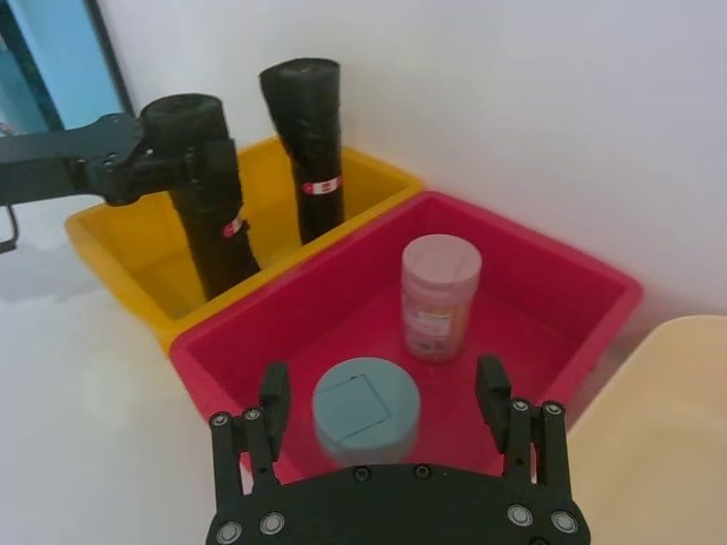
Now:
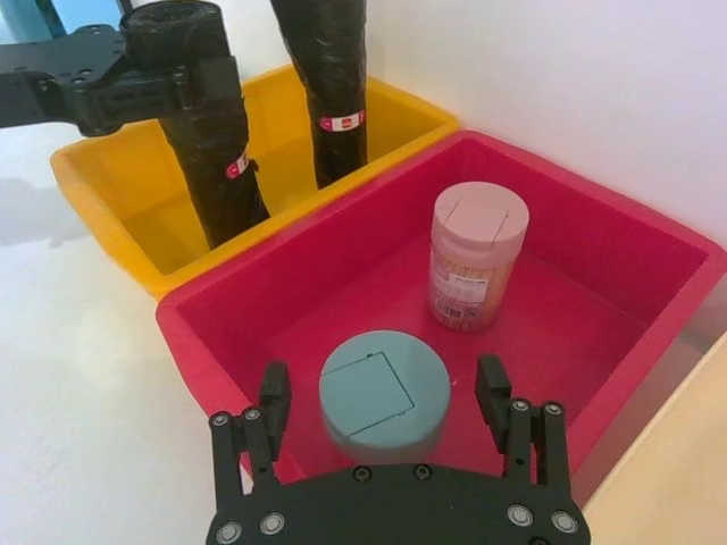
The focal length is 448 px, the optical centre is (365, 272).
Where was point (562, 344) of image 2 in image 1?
[519, 370]
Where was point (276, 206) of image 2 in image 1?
[265, 259]
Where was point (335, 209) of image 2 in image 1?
[319, 260]
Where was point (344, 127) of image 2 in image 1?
[324, 191]
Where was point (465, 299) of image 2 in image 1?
[433, 333]
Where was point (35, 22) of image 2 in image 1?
[22, 92]
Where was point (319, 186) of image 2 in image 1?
[303, 242]
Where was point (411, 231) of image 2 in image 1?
[385, 277]
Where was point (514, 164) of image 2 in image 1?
[469, 218]
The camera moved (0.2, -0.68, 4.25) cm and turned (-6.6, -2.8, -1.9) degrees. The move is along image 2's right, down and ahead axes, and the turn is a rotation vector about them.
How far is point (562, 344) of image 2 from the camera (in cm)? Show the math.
Same point in image 1: (519, 370)
Lens distortion: small
With the camera's turn undone = (519, 370) rotated by (6.6, 2.8, 1.9) degrees = (538, 324)
Shift in x = 538 − 562 = -24 px
Pixels from centre = 538 − 365 = 173 px
Depth = (focal length × move right − pixels from centre × move ahead) / shift = (448 × 0.2 − 173 × 4.25) / (-24) = (89.6 − 735.25) / (-24) = -645.65 / (-24) = 26.9 cm
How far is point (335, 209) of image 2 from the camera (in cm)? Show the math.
Same point in image 1: (319, 260)
Lens distortion: small
With the camera's turn undone = (319, 260) rotated by (6.6, 2.8, 1.9) degrees = (342, 207)
Shift in x = 342 − 335 = 7 px, too small to triangulate
Estimated depth ≈ 25.5 cm
